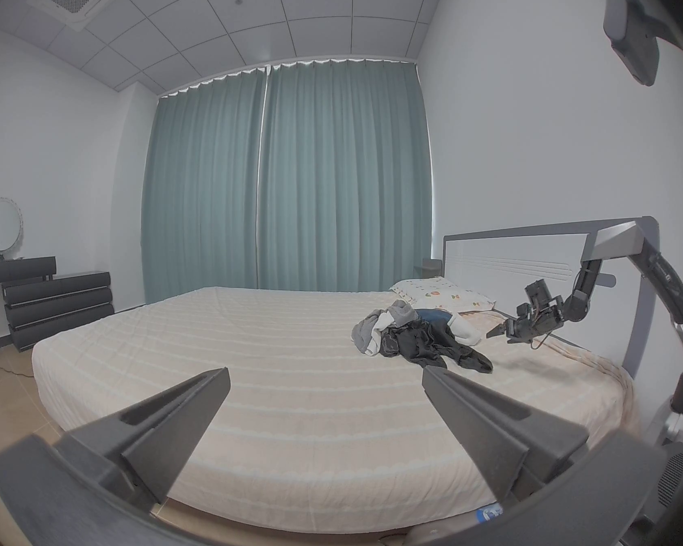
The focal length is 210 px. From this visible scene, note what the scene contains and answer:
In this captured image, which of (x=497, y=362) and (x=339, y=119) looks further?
(x=339, y=119)

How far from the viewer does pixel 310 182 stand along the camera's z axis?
6.241ft

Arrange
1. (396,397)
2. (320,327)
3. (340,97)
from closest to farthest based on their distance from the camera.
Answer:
(396,397) < (320,327) < (340,97)

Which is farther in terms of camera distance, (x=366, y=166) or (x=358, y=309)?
(x=366, y=166)

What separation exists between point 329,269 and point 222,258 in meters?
1.127

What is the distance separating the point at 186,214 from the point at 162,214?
39.5 centimetres

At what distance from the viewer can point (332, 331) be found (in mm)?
861

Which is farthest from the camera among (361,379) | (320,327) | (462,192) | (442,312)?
(462,192)

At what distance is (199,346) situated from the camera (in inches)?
24.48

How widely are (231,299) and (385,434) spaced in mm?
1269

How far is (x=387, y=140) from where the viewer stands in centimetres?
185.7

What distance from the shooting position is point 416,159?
1882 mm

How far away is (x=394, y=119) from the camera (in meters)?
1.827

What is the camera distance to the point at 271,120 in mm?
1811

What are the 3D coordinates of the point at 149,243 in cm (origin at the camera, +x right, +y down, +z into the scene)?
(-232.4, -35.8, 194.3)

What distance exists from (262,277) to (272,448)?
73.28 inches

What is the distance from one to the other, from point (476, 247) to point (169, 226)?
292.7 centimetres

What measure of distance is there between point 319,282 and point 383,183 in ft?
3.715

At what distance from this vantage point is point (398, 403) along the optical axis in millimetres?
428

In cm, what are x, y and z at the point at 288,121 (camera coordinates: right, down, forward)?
(-52.1, -154.8, 181.8)

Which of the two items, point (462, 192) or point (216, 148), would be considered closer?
point (462, 192)

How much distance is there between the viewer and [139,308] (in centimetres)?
85.6

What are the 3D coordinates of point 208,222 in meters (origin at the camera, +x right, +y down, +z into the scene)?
(-1.390, -0.534, 1.934)
